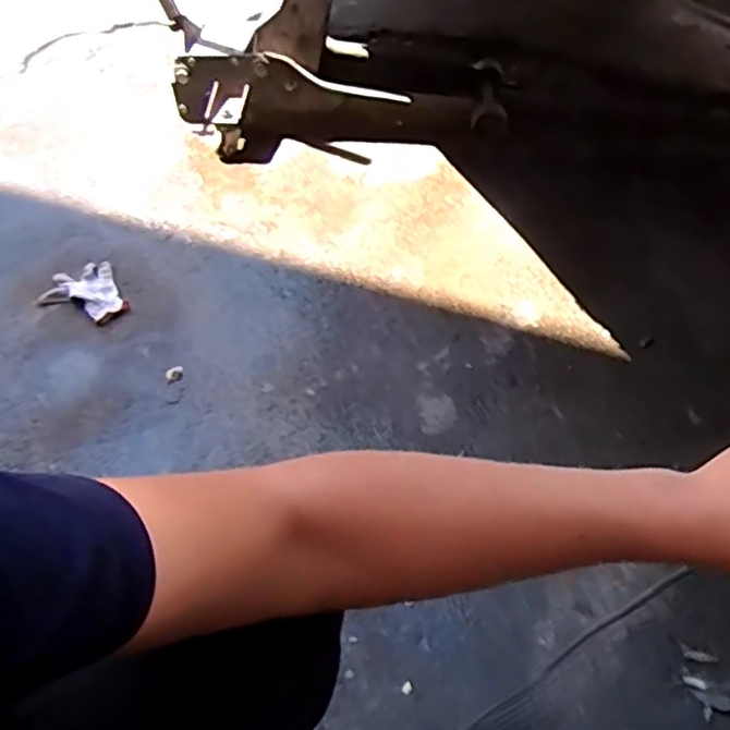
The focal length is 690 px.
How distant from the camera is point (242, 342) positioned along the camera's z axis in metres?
1.153

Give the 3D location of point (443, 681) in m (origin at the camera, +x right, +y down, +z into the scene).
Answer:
(0.091, 0.366, 0.794)

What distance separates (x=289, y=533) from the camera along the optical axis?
368mm

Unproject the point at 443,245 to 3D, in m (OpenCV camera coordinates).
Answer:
(0.150, -0.226, 1.301)

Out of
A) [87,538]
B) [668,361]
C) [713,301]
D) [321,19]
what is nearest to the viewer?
[87,538]

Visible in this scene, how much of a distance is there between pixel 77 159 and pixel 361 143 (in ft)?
2.307

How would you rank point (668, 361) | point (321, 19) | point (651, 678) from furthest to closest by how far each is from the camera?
point (321, 19), point (668, 361), point (651, 678)

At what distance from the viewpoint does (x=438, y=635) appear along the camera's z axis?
835 mm

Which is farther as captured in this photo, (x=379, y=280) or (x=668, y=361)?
(x=379, y=280)

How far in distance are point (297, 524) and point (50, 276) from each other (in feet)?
3.634

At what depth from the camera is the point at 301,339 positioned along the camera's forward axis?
116.3 centimetres

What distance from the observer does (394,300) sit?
1217 mm

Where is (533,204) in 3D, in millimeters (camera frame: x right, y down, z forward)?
(334, -319, 1362)

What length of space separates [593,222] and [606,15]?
3.380 ft

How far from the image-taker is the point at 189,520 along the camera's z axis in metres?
0.334

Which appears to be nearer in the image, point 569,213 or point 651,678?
point 651,678

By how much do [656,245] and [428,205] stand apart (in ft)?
1.448

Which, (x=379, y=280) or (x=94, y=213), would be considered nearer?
(x=379, y=280)

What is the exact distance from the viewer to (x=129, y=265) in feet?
4.301

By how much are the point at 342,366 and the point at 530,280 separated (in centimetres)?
38.8

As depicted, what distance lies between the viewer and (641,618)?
839 millimetres

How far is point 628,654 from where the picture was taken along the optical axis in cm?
81.8

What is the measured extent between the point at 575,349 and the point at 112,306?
80.7cm
